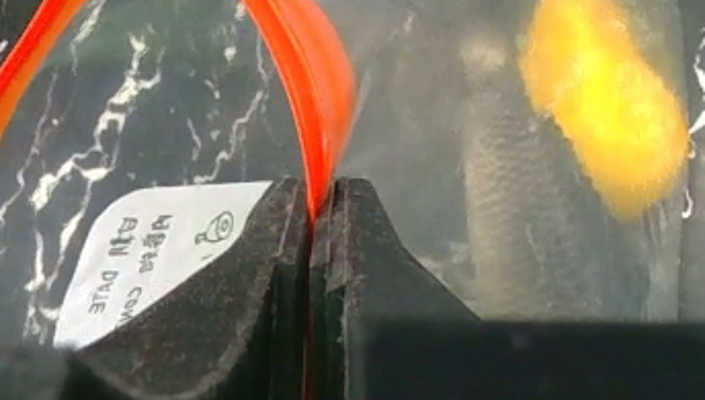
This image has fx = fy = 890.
Query: Which has the larger depth value, point [179, 29] or point [296, 345]?
Result: point [179, 29]
Query: Is point [261, 353] further away from the camera than point [683, 310]? Write 1 for yes and 0 for no.
Result: 0
Query: For this image, determine the depth of point [689, 167]. Measure in millimeters. Leave out the unit.
Result: 358
Query: Find out if point [613, 384] is farther than 60 millimetres from the camera
Write 1 for yes and 0 for no.
Result: 0
Query: How far is point [281, 280] from where the picture was taken? Measure in millimeters. Leave out the unit.
Result: 108
